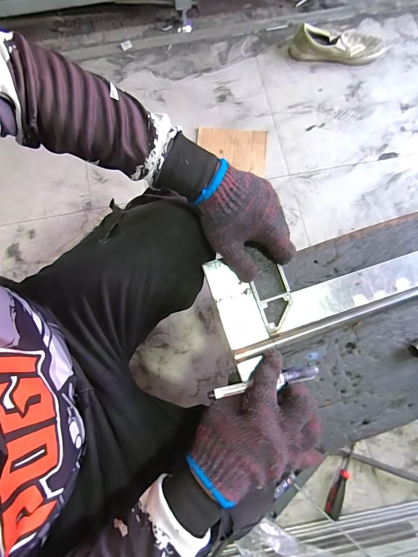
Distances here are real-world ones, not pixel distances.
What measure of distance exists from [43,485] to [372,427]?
375 millimetres

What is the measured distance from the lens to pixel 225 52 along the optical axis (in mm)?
954

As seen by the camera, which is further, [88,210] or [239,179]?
[88,210]

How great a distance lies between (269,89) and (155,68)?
1.249 ft

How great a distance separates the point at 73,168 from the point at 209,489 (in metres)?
0.888

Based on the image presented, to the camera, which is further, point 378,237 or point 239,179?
point 378,237

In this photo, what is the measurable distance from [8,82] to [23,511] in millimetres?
385

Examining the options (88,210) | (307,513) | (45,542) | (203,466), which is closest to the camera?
(203,466)

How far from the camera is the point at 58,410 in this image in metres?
0.314

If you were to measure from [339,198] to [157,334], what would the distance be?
65.3 centimetres

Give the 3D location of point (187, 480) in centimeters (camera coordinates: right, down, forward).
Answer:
(-2.1, 20.0, 28.5)

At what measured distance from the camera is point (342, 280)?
0.373 m

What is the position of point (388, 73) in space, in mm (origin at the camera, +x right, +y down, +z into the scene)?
(579, -663, 926)

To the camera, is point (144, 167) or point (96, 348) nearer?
point (144, 167)

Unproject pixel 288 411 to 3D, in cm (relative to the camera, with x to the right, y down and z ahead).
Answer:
(8.4, 14.0, 30.2)

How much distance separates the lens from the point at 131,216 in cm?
38.9

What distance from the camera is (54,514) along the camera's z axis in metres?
0.335

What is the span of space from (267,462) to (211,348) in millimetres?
465

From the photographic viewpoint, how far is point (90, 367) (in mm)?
399

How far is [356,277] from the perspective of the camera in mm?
374

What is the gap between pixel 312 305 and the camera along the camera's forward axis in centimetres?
37.0

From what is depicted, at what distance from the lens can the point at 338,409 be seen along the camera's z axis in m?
0.356

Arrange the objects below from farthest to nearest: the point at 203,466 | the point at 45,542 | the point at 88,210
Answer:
the point at 88,210
the point at 45,542
the point at 203,466
